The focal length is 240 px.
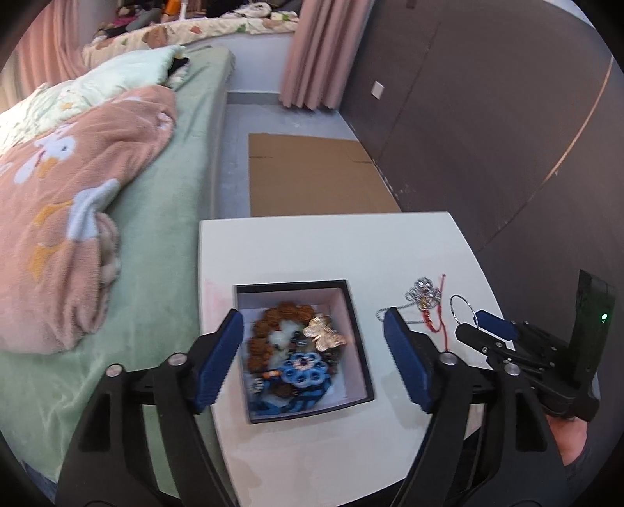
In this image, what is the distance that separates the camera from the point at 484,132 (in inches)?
23.15

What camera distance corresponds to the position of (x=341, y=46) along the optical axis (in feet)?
3.637

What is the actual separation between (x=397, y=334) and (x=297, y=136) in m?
1.395

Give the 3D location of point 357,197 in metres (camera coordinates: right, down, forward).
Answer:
(0.211, -0.243, 1.084)

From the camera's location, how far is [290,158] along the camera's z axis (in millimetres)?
1154

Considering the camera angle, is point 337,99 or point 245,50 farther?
point 337,99

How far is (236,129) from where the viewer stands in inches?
48.37

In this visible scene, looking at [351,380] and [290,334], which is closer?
[351,380]

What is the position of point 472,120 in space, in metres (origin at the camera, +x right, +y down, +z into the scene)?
(0.574, -0.465, 0.625)

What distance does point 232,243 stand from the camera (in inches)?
11.36

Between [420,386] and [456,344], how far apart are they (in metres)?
0.278

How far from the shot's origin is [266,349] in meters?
0.209

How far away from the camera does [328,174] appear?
1.138 meters

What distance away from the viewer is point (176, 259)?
264 millimetres

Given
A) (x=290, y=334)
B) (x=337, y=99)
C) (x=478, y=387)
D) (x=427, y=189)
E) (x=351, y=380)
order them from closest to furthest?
(x=478, y=387)
(x=351, y=380)
(x=290, y=334)
(x=427, y=189)
(x=337, y=99)

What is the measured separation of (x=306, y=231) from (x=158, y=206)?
22.4 centimetres

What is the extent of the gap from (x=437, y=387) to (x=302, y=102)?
5.558ft

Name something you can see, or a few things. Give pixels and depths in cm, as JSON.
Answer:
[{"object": "black jewelry box", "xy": [357, 347], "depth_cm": 20.1}, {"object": "dark wall", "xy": [488, 116], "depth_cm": 55.6}, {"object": "gold butterfly brooch", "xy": [323, 331], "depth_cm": 22.0}, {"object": "white table", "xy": [312, 246], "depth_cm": 31.4}]
